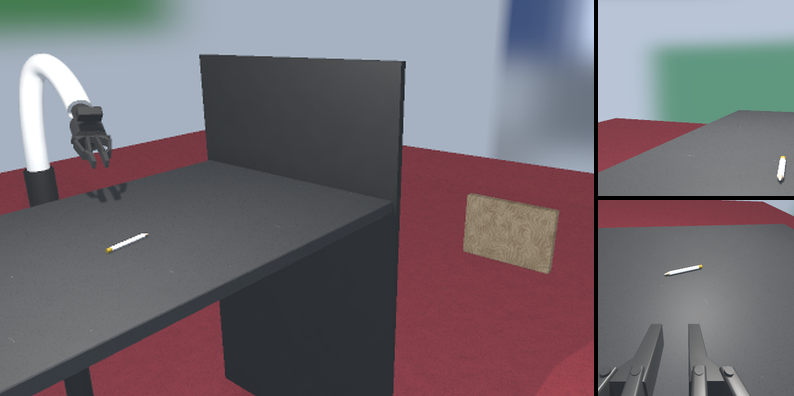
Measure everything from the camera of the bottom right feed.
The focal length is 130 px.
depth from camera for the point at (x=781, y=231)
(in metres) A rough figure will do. Approximately 0.64 metres.
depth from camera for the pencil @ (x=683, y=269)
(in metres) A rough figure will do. Approximately 0.34 metres.
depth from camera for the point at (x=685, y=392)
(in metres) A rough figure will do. Approximately 0.19 metres.
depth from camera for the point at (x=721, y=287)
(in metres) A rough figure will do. Approximately 0.33 metres.
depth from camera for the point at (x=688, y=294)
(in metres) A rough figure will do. Approximately 0.30 metres.
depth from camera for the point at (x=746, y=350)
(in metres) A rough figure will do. Approximately 0.24 metres.
